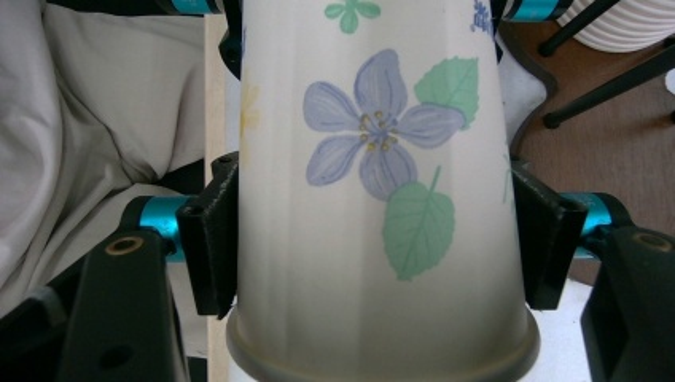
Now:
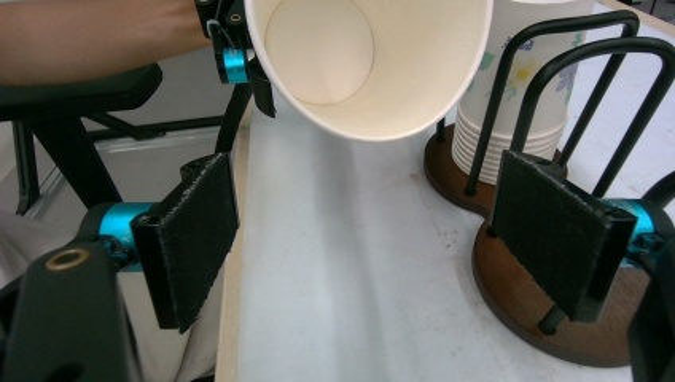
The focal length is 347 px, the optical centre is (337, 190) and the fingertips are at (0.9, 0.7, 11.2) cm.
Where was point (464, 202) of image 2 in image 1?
[531, 63]
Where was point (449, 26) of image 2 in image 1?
out of view
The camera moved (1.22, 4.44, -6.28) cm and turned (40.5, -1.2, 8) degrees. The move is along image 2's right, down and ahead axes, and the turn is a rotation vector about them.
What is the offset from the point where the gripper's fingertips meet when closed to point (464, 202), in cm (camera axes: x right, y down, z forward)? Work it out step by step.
Match in image 1: (531, 63)
Lens distortion: small
Without the rotation = (531, 63) rotated by (-40.5, 1.2, -8) degrees = (534, 291)
Parallax in y = 291 − 202 = 89 px
Pixels from centre = 291 − 190 = 101 px
Depth = (focal length × move down − pixels from centre × move ahead) ÷ parallax = (347 × 4.44 − 101 × (-6.28)) ÷ 89 = (1540.68 − (-634.28)) ÷ 89 = 2174.96 ÷ 89 = 24.4 cm
Right of the camera = (x − centre x) × depth ÷ focal length = (464 − 337) × 24.4 ÷ 347 = 8.9 cm
Down from the camera = (y − centre y) × depth ÷ focal length = (202 − 190) × 24.4 ÷ 347 = 0.8 cm
Offset = (right, down, depth) − fingertips = (8.9, 0.8, 24.4) − (0.9, 0.7, 11.2) = (8.0, 0.1, 13.2) cm
Between the fingers? no
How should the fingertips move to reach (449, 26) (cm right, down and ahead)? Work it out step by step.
Match in image 1: out of view, so can't triangulate
Estimated depth ≈ 11.6 cm
Right of the camera = (x − centre x) × depth ÷ focal length = (449 − 337) × 11.6 ÷ 347 = 3.7 cm
Down from the camera = (y − centre y) × depth ÷ focal length = (26 − 190) × 11.6 ÷ 347 = -5.5 cm
Offset = (right, down, depth) − fingertips = (3.7, -5.5, 11.6) − (0.9, 0.7, 11.2) = (2.8, -6.2, 0.4) cm
Between the fingers? no
